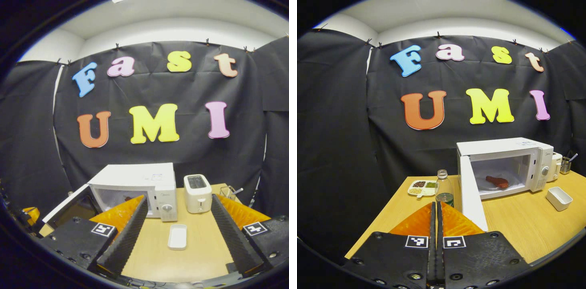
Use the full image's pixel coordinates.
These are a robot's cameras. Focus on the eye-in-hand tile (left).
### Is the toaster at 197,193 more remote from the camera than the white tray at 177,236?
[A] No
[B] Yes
B

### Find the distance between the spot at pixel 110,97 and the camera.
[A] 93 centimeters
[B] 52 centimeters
A

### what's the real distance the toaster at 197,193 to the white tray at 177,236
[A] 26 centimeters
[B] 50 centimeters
A

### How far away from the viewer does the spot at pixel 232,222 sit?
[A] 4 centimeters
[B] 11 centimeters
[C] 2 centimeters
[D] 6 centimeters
D

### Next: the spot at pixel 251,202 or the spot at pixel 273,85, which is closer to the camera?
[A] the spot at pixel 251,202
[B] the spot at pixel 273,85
B

